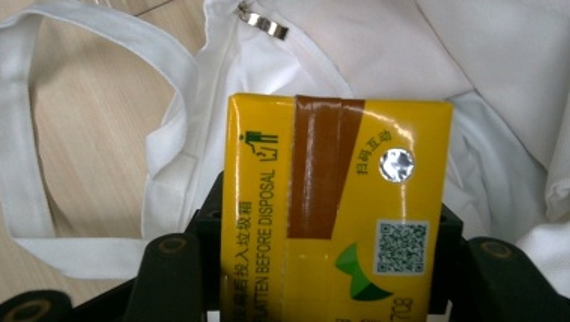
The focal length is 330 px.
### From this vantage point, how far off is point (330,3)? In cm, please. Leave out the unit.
20.3

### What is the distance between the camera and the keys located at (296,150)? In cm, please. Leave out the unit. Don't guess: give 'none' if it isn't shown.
none

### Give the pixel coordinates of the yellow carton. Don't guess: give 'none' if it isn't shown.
(337,211)

